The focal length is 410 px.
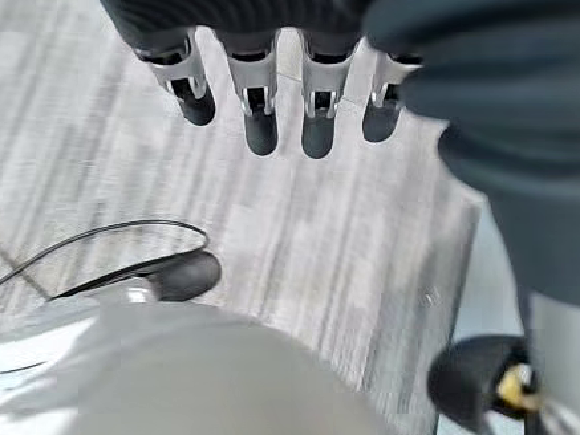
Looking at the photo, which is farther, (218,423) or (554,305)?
(218,423)

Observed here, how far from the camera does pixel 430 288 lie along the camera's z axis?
0.640 meters

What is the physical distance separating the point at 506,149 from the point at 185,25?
0.249 feet

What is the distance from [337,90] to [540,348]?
0.112 m

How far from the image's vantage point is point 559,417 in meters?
0.166

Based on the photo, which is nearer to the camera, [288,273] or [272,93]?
[272,93]

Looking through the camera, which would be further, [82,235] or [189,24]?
[82,235]

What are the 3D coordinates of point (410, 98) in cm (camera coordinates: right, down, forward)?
(2.5, -2.4, 8.3)

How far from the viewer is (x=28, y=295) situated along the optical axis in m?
0.514

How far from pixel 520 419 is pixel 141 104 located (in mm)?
543

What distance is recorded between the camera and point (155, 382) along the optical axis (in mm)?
251

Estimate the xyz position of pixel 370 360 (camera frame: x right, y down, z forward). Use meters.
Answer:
(0.119, 0.208, 0.606)

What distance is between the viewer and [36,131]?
53.3 cm

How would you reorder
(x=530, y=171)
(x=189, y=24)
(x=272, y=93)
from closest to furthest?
(x=530, y=171) < (x=189, y=24) < (x=272, y=93)

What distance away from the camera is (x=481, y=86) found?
0.205ft

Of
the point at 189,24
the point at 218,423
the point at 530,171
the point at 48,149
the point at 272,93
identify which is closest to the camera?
the point at 530,171

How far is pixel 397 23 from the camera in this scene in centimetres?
6.5

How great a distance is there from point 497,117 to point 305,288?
0.544 metres

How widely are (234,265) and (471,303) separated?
13.34 inches

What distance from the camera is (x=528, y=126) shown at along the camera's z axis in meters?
0.062

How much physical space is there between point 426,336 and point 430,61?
62.2 cm

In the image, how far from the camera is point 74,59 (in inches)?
21.75

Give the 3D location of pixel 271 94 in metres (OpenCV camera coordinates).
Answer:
(-0.007, -0.048, 0.161)
